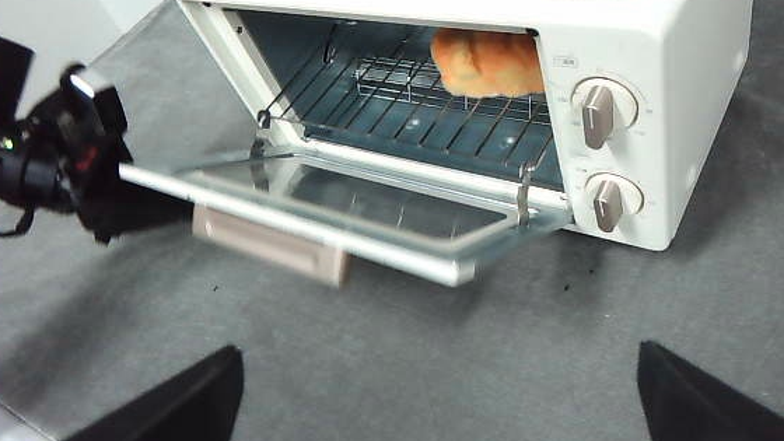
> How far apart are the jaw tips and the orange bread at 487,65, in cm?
30.8
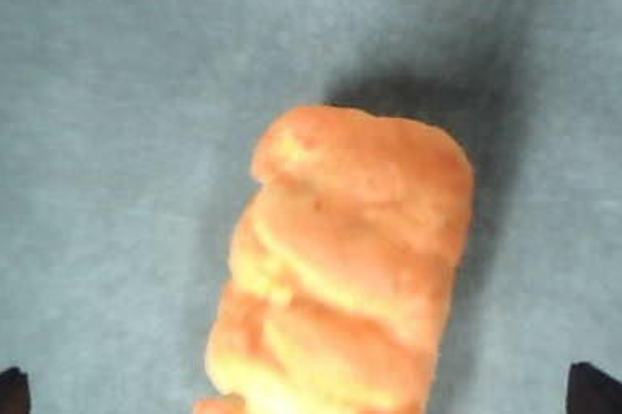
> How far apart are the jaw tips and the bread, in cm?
3.7
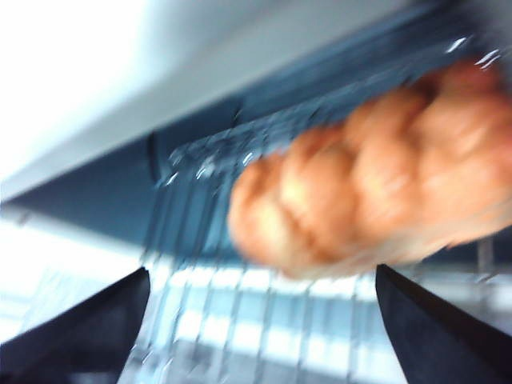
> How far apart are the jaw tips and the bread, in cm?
4.7
